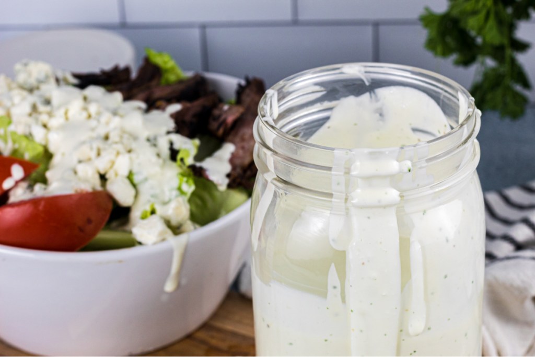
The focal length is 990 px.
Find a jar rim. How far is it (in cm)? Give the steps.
Location: (366, 65)
Edges: (259, 105), (474, 104)
Apparent size = √((474 - 259)² + (105 - 104)²) = 215 px
Actual size ≈ 6.7 cm
Depth = focal length · actual size / apparent size = 990 · 6.7 / 215 = 30.9 cm
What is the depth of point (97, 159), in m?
0.38
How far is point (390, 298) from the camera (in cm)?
28.6
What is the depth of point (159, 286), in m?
0.36
